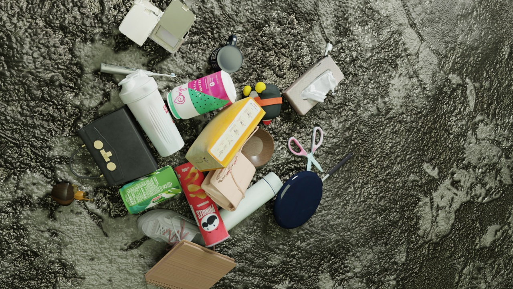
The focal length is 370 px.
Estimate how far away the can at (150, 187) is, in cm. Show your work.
Edges: (123, 202), (177, 178)
Actual size across the line of sight ≈ 15.6 cm
Size in the image = √((177 - 123)² + (202 - 178)²) = 59 px
Depth = focal length × actual size / size in the image = 370 × 15.6 / 59 = 97.8 cm
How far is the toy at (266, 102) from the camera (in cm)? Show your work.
Edges: (245, 85), (270, 122)
Actual size across the line of sight ≈ 12.7 cm
Size in the image = √((270 - 245)² + (122 - 85)²) = 45 px
Depth = focal length × actual size / size in the image = 370 × 12.7 / 45 = 104.4 cm
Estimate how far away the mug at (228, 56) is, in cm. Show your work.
Edges: (231, 34), (231, 73)
Actual size across the line of sight ≈ 10.3 cm
Size in the image = 73 - 34 = 39 px
Depth = focal length × actual size / size in the image = 370 × 10.3 / 39 = 97.7 cm
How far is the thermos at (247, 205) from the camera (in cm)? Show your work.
Edges: (223, 221), (279, 178)
Actual size across the line of sight ≈ 21.1 cm
Size in the image = √((279 - 223)² + (221 - 178)²) = 71 px
Depth = focal length × actual size / size in the image = 370 × 21.1 / 71 = 110.0 cm
